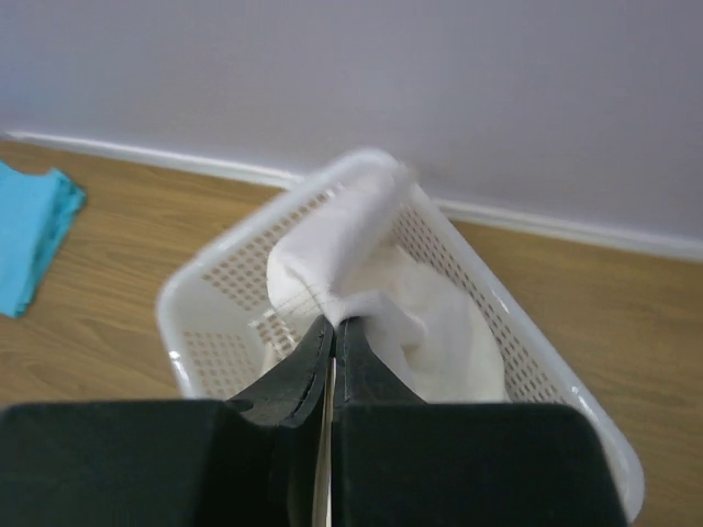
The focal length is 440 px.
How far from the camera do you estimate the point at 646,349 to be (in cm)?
36.1

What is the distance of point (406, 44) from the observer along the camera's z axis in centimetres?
29.3

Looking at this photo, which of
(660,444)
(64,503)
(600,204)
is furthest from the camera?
(600,204)

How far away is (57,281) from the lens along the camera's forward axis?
0.575 m

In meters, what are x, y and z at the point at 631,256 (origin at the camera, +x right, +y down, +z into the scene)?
(0.251, -0.009, 0.389)

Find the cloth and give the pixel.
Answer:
(363, 246)

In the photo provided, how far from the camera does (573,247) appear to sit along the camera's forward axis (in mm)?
405

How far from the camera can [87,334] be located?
1.747 feet

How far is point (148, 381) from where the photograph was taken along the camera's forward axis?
1.597 feet

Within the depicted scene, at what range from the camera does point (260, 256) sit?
42.3 cm

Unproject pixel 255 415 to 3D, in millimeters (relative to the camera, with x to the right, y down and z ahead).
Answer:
(-9, 13, 39)

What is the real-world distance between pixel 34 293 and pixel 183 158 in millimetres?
272

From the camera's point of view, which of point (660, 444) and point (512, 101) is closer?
point (512, 101)

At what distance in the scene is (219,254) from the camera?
400mm

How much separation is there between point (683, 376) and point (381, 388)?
379mm

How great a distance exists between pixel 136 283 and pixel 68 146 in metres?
0.298

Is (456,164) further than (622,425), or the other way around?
(456,164)

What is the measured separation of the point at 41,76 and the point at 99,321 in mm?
313
